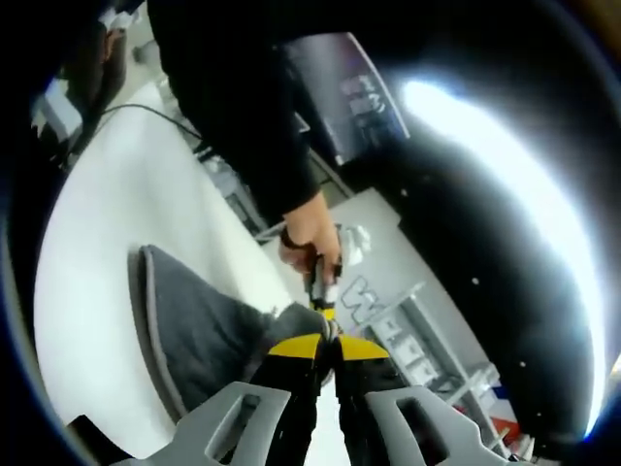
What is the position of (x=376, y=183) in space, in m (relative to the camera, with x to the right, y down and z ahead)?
(1.019, -1.107, 3.698)

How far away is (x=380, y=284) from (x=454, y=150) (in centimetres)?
222.9

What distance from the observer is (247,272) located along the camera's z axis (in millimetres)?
534

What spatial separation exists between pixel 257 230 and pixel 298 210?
296.2cm

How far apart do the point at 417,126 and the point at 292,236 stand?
286.9 cm

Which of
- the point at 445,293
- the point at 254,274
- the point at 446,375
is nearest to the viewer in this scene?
the point at 254,274

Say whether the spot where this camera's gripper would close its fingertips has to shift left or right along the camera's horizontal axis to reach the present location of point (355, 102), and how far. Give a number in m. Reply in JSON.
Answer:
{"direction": "right", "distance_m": 0.114}

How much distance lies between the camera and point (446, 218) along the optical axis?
262.6 cm

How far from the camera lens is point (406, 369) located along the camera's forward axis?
1897 millimetres

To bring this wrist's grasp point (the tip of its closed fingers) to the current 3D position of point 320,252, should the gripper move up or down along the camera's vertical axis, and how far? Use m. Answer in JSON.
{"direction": "up", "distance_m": 0.038}

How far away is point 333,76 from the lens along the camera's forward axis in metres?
0.61

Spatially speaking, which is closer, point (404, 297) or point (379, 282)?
point (404, 297)

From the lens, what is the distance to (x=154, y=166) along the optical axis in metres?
0.23

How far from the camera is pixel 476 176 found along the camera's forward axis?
1.86m

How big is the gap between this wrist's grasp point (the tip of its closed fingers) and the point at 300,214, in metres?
0.19

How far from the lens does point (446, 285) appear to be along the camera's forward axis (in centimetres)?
300.2

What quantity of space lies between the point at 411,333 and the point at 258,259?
2.76m

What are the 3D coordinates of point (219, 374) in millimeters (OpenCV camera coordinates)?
(-97, 123, 145)

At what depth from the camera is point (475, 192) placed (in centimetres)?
197.2

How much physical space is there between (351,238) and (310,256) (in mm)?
82

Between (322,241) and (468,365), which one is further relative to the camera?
(468,365)

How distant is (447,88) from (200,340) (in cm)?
254.9

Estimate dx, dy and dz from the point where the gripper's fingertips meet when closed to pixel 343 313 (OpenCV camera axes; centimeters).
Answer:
(30.0, 99.9, 281.1)

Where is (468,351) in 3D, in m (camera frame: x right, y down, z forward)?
(2.460, 1.858, 2.475)

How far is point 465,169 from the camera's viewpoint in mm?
1980

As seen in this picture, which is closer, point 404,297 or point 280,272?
point 404,297

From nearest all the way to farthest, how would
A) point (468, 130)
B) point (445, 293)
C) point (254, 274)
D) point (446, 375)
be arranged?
point (254, 274), point (468, 130), point (446, 375), point (445, 293)
